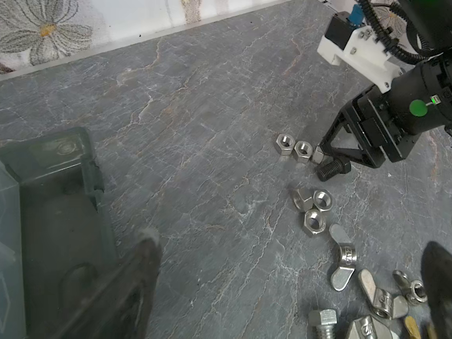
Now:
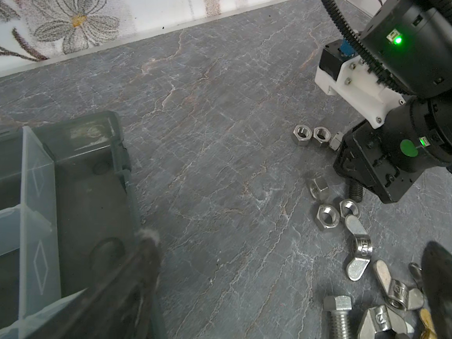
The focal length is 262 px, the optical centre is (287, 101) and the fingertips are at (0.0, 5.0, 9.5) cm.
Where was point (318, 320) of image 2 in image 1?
[303, 336]
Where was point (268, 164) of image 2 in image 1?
[250, 175]
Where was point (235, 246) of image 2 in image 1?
[217, 263]
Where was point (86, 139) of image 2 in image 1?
[55, 158]
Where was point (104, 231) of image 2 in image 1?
[75, 256]
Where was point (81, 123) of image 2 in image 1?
[48, 141]
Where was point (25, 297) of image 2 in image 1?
out of view
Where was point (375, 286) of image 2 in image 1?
[361, 296]
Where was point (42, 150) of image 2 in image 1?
[4, 172]
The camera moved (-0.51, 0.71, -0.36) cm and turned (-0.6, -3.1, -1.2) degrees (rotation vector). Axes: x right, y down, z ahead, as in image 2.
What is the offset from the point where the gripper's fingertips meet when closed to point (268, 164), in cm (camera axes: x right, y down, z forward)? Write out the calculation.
Same point in image 1: (250, 175)
Lens distortion: small
Corrected for the turn = (250, 175) rotated by (0.6, 3.1, 1.2) degrees = (263, 171)
Disparity in y = 171 - 164 = 7 px, too small to triangulate
Estimated depth ≈ 31.0 cm
Right of the camera ≈ -2.3 cm
Down from the camera ≈ 7.0 cm
From the fingertips = (right, down, depth) - fingertips = (-2.3, 7.0, 31.0) - (0.0, 5.0, 9.5) = (-2.3, 2.0, 21.5) cm
Between the fingers? no
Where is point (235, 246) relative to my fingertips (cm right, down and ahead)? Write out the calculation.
Same point in image 1: (217, 263)
Lens distortion: small
Corrected for the turn = (217, 263) rotated by (0.6, 3.1, 1.2) degrees = (229, 256)
Disparity in y = 256 - 246 = 10 px
Pixels from centre = 256 - 101 = 155 px
Depth = (focal length * move down - pixels from centre * move ahead) / disparity = (262 * 0.71 - 155 * (-0.36)) / 10 = (186.02 - (-55.8)) / 10 = 241.82 / 10 = 24.2 cm
Right of the camera ≈ -4.8 cm
Down from the camera ≈ 12.5 cm
From the fingertips = (right, down, depth) - fingertips = (-4.8, 12.5, 24.2) - (0.0, 5.0, 9.5) = (-4.8, 7.5, 14.7) cm
Between the fingers? no
